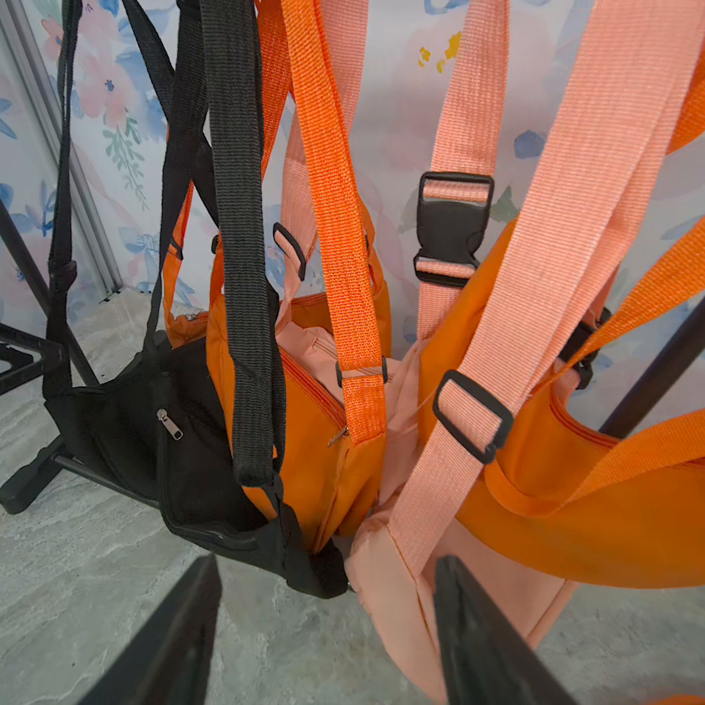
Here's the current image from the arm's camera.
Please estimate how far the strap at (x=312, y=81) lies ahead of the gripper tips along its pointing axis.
15.8 centimeters forward.
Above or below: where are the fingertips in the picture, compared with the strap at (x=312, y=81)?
Below.
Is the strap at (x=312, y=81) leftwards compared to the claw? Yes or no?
yes
